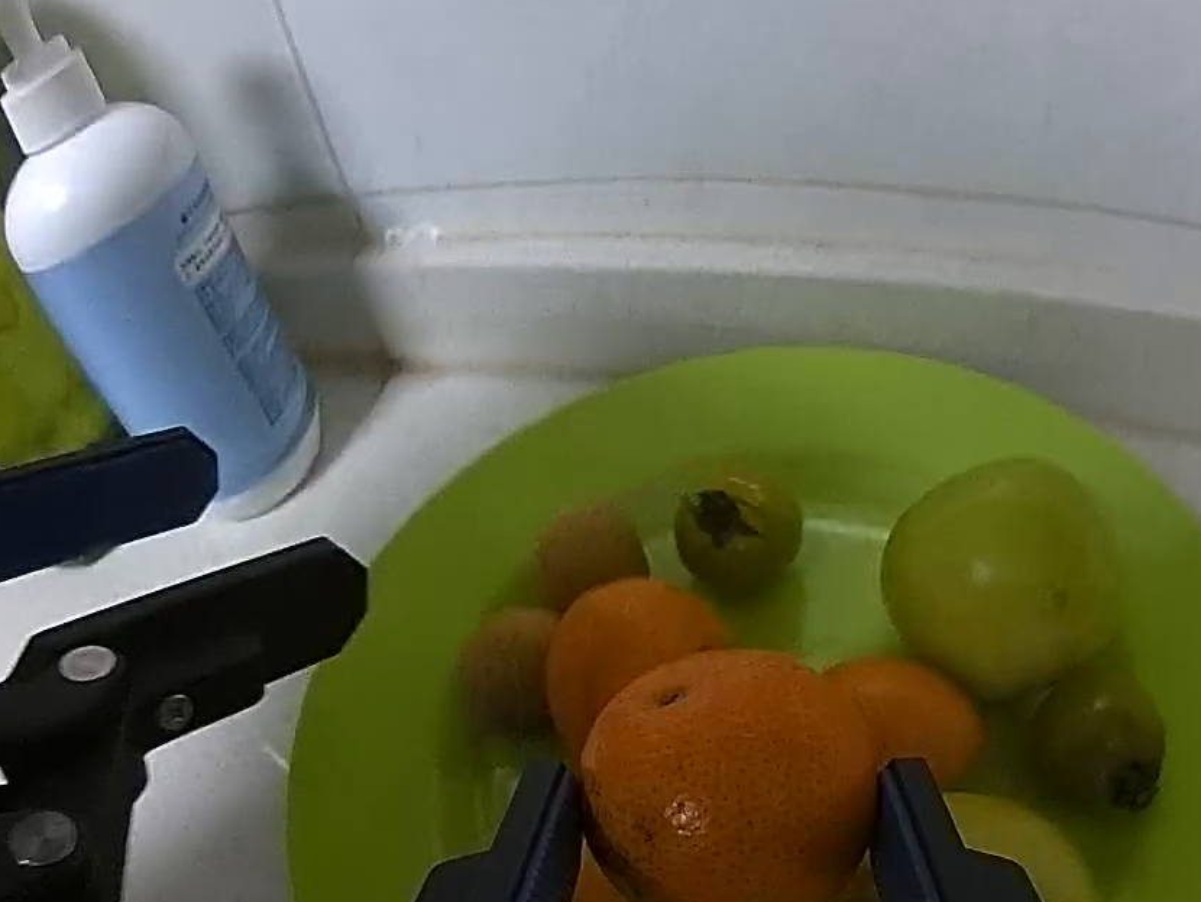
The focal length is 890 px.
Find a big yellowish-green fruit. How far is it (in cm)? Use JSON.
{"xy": [997, 568], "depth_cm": 16.2}
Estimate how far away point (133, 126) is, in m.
0.174
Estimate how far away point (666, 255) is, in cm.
24.3
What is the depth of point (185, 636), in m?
0.100
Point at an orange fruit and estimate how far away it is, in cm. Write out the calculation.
Pixel: (731, 770)
Endpoints: (585, 791), (873, 791)
Size in the image = 873 - 585 = 288 px
Physical size ≈ 3.7 cm
Depth = focal length * physical size / size in the image = 890 * 3.7 / 288 = 11.4 cm
